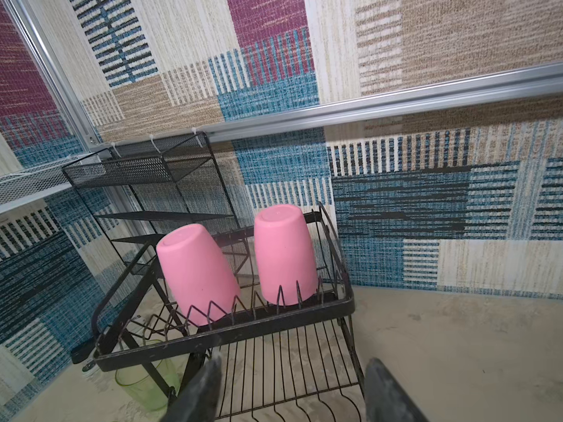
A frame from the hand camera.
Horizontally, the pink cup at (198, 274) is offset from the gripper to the left.
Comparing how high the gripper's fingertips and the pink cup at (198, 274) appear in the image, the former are lower.
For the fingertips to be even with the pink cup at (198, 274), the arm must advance 20 cm.
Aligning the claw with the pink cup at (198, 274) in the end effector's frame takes 12 cm left and 10 cm down.
